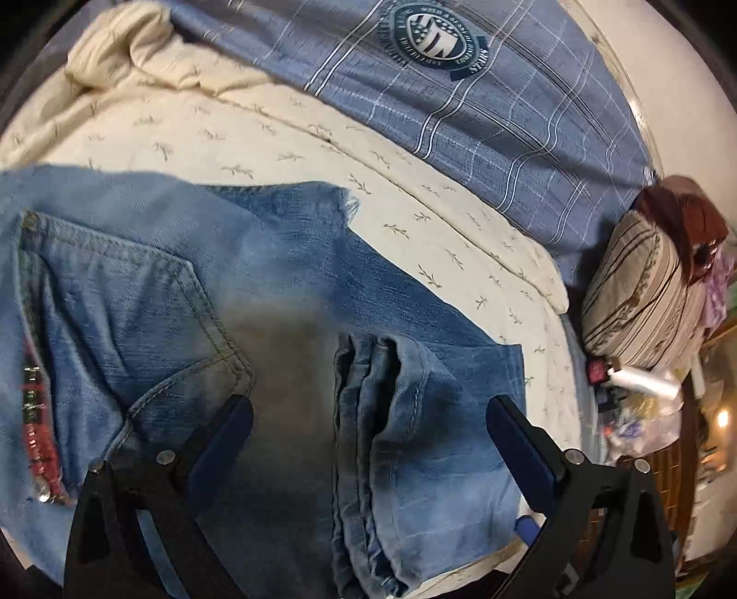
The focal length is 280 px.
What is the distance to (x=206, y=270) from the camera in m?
0.115

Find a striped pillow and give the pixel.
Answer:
[645,295]

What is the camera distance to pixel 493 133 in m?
0.308

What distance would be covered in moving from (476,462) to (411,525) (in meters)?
0.064

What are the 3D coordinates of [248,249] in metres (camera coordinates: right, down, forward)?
(-0.060, -0.034, 0.131)

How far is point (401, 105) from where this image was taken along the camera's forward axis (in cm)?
28.2

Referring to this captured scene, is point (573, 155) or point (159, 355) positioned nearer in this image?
point (159, 355)

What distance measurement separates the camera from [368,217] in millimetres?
223

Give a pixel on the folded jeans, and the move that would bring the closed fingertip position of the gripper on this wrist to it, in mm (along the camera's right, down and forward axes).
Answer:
[295, 295], offset (-37, -46, 11)

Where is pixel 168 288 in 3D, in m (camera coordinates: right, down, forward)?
(-0.086, -0.012, 0.100)

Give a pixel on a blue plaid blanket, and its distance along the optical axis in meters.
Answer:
(529, 115), 0.291 meters

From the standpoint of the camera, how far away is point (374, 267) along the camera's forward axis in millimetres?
182

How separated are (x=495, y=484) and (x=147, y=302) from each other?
25.6 cm

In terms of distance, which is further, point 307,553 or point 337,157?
point 337,157

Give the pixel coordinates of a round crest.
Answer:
[435, 39]

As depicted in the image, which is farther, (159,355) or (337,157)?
(337,157)

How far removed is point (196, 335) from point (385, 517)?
0.136 meters

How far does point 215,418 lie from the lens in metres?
0.085

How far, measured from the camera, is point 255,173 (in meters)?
0.179

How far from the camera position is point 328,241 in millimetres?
152

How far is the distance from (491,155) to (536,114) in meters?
0.116
